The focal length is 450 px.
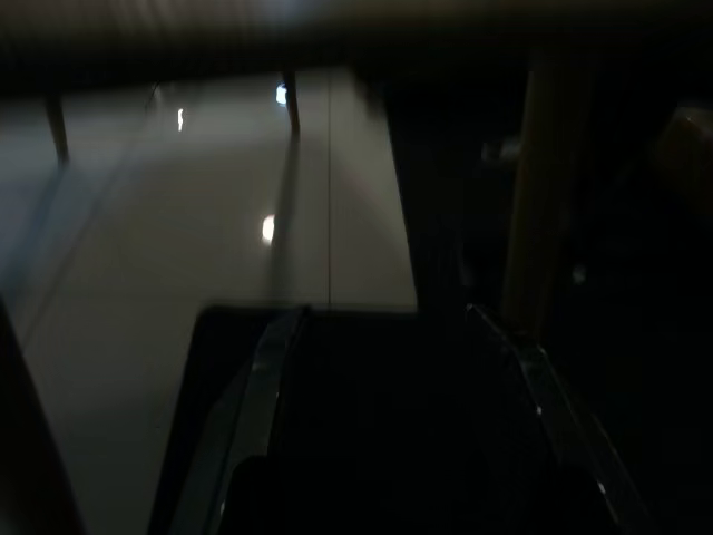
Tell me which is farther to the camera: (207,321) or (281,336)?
(207,321)

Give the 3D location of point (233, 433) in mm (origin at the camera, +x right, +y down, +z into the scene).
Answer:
(-20, 27, 70)

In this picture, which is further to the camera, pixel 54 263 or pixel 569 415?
pixel 54 263

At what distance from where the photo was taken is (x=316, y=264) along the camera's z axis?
40.61 inches

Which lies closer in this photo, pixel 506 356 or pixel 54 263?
pixel 506 356

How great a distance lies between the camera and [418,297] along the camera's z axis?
0.95 m

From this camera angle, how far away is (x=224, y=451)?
67mm

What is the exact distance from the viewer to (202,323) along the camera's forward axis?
89.7 cm

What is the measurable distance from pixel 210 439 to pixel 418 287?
907 mm

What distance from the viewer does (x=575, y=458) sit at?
66 mm

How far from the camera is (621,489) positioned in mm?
63

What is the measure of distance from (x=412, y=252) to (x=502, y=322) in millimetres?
946

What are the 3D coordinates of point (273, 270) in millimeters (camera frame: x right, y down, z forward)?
(-198, 30, 1006)

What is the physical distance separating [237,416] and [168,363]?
85.8cm

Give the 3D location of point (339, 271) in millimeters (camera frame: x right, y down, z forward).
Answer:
(-54, 33, 1025)

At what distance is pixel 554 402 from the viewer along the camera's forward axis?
7.4 cm

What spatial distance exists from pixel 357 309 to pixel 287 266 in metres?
0.19

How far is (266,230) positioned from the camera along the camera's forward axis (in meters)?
1.09

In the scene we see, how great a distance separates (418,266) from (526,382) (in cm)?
92.9

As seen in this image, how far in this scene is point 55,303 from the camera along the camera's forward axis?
34.79 inches
